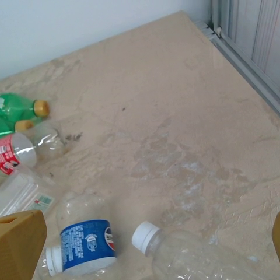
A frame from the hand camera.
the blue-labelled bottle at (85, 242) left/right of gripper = left
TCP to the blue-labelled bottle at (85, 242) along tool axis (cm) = 9.5
